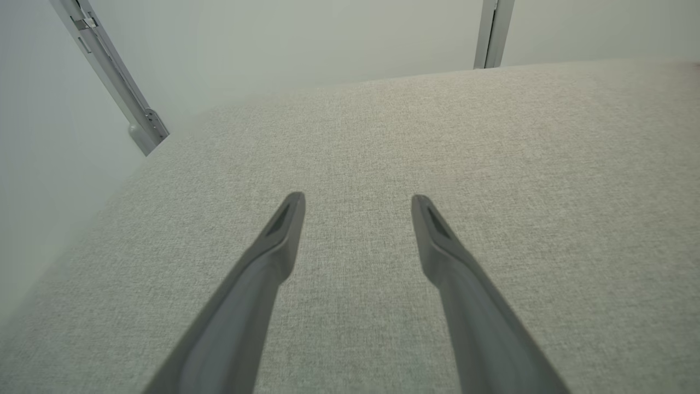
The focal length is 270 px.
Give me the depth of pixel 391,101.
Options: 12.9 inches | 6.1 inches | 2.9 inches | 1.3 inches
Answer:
12.9 inches
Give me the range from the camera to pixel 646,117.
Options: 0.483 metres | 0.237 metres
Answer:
0.237 metres
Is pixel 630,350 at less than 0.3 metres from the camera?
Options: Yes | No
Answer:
Yes
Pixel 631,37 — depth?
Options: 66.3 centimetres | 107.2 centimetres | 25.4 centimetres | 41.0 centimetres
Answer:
66.3 centimetres
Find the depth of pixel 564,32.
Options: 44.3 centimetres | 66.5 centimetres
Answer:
66.5 centimetres
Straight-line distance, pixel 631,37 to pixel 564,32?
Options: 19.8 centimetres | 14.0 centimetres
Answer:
19.8 centimetres
